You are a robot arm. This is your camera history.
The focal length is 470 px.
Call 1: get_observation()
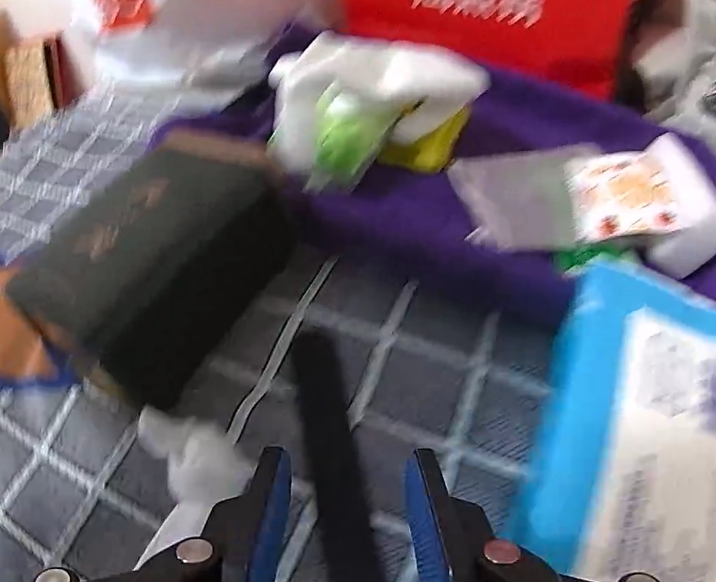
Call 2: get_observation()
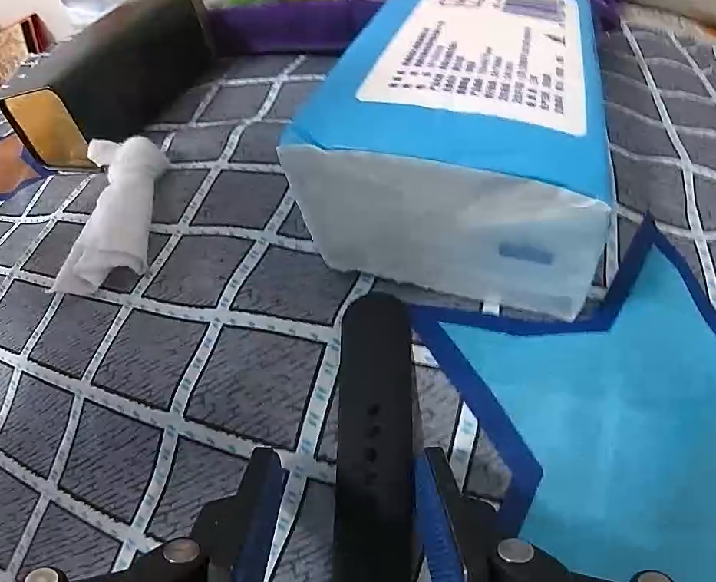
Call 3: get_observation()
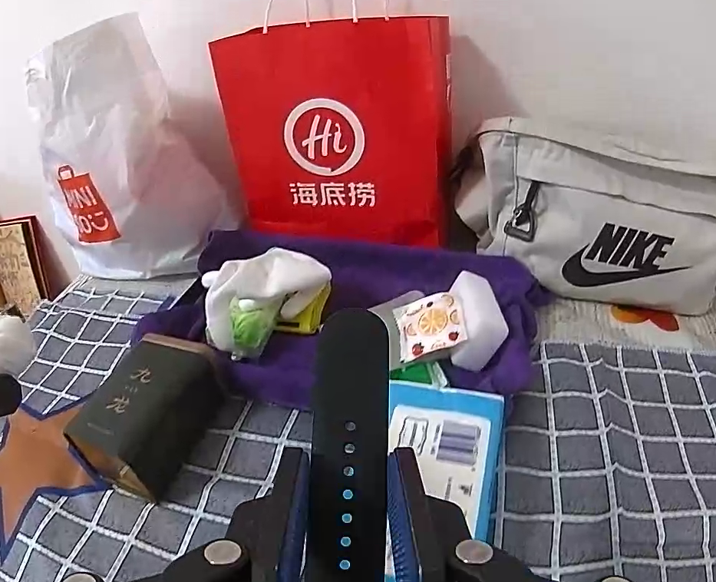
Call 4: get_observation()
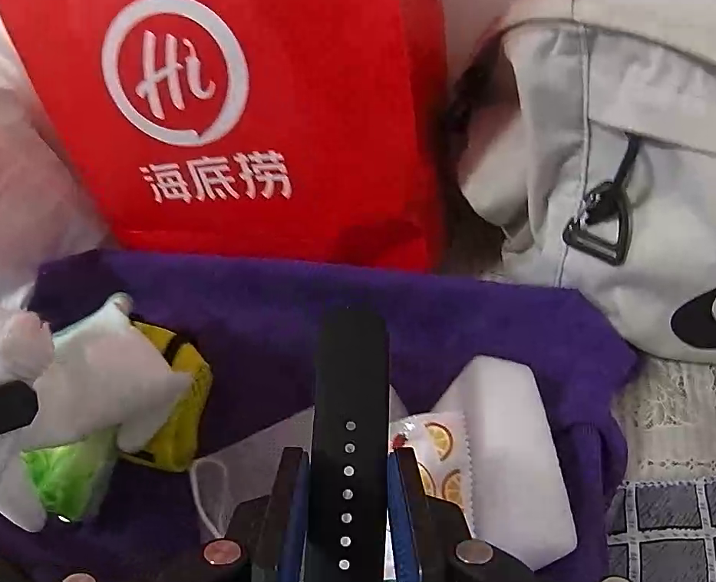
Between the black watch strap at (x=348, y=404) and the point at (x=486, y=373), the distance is 0.074 meters.
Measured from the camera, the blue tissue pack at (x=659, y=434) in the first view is 0.119 meters away.
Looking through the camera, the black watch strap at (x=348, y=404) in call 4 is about 0.126 meters away.
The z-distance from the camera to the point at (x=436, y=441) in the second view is 0.121 meters.
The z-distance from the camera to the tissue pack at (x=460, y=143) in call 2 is 0.112 meters.
